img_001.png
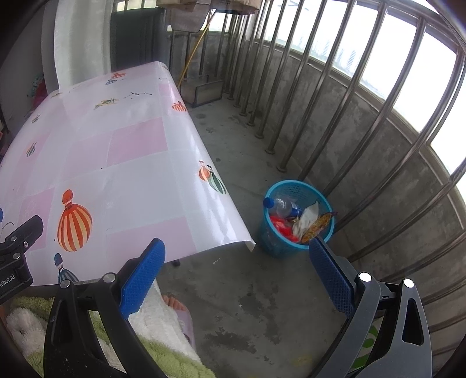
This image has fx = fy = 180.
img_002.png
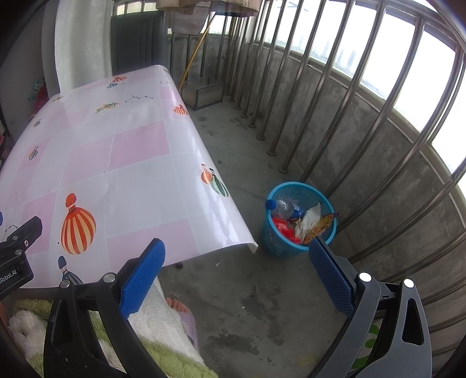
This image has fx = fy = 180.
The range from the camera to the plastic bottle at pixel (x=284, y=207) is 21.5 inches.
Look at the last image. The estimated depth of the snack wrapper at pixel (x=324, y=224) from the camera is 20.4 inches.
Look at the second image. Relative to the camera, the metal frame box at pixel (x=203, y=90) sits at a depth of 44.7 inches.
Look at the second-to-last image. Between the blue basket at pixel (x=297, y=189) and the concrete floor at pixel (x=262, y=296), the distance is 15.4 inches.
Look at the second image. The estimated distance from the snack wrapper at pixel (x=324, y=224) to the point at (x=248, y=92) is 40.6 inches.
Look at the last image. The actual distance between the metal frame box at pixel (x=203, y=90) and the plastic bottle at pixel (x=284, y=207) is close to 41.8 inches.
